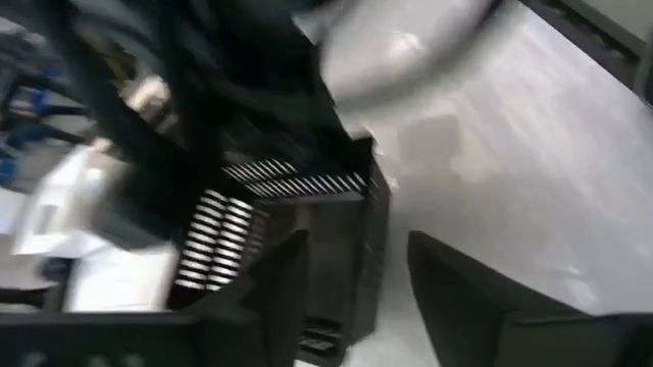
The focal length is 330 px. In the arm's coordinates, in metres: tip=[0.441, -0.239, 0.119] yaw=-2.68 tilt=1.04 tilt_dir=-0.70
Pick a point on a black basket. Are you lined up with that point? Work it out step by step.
Black basket: at (337, 217)
Going straight down, the gripper lands at: (475, 314)
Gap right in the picture: about -0.086 m
Gap up in the picture: about 0.083 m
Picture right, in the arm's axes = (cos(yaw), sin(yaw)) = (cos(-2.68), sin(-2.68)) = (-0.895, -0.445)
Picture up, in the arm's axes = (-sin(yaw), cos(yaw)) = (0.445, -0.895)
Move = gap right * picture right + gap up * picture up = -0.086 * (-0.895, -0.445) + 0.083 * (0.445, -0.895) = (0.114, -0.036) m
New position = tip + move = (0.441, -0.239) + (0.114, -0.036) = (0.555, -0.275) m
Length of the move = sqrt(0.114^2 + (-0.036)^2) = 0.120 m
Lined up (within 0.02 m)? 0.120 >= 0.02, so no
